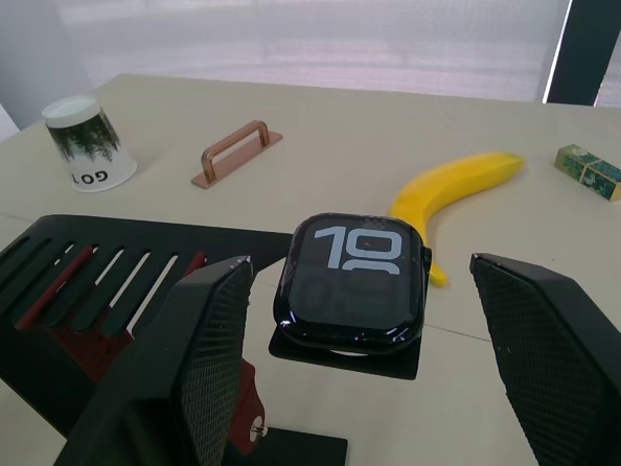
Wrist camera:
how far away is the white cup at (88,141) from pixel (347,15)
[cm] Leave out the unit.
47.3
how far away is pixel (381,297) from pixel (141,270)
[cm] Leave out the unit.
8.4
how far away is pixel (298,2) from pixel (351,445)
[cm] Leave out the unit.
70.7
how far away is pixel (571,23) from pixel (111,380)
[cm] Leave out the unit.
72.6
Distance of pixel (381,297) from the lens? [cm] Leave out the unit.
9.6
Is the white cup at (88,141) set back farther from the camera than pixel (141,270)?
Yes.
